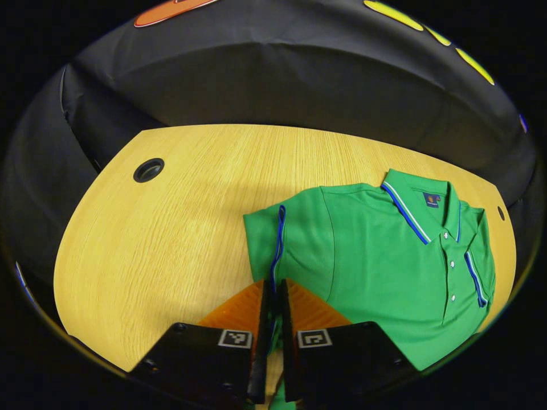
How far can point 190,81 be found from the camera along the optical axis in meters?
0.218

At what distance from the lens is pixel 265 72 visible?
0.682 feet

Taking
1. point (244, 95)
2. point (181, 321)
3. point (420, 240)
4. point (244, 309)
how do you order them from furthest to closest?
point (244, 95) > point (420, 240) > point (181, 321) > point (244, 309)

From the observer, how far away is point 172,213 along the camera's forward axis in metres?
0.186

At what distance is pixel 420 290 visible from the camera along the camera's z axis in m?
0.124

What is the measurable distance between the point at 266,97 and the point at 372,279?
0.321 meters

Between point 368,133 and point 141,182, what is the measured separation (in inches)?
15.58

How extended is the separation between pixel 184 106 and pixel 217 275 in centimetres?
33.1

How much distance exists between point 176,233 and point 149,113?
0.318 meters

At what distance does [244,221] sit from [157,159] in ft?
0.649

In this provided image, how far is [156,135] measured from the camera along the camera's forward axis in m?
0.297

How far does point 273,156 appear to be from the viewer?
0.247m

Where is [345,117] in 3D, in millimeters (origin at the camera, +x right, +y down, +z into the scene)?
(123, -175, 265)

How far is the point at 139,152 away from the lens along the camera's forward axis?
263 mm

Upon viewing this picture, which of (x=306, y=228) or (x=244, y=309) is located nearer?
(x=244, y=309)

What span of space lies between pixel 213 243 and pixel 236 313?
9.1cm

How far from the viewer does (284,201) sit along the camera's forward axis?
0.645 feet

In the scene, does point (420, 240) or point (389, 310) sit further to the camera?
point (420, 240)

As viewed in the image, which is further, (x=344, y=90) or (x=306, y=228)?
(x=344, y=90)

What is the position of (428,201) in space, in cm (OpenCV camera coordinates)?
(21.8, -0.8, 18.9)

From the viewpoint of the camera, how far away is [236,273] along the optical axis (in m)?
0.149

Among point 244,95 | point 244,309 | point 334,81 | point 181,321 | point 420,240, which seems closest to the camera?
point 244,309

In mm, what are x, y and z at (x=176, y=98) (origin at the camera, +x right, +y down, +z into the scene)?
(-180, -226, 248)
